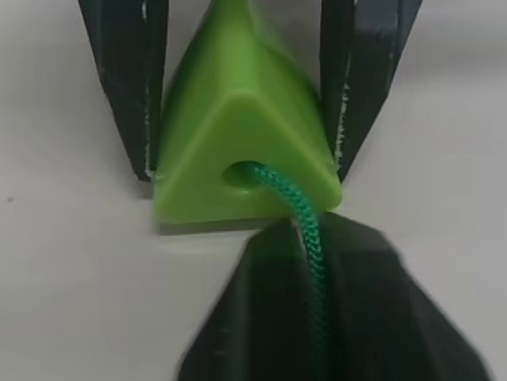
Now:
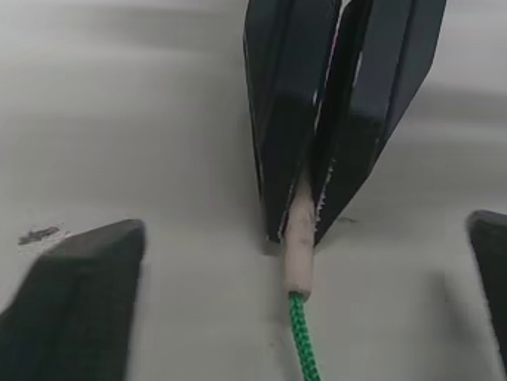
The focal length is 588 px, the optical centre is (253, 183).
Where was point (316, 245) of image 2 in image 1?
moved
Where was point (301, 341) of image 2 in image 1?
moved
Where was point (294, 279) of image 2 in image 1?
moved
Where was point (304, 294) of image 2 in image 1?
moved
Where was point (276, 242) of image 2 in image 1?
moved
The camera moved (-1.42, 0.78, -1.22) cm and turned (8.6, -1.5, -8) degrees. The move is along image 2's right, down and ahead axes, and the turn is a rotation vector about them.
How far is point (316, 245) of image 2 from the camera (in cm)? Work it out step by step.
In image 1: it moved, so can't triangulate
Depth: about 11.5 cm
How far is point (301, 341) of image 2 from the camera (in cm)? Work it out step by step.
In image 1: it moved, so can't triangulate
Depth: about 10.1 cm
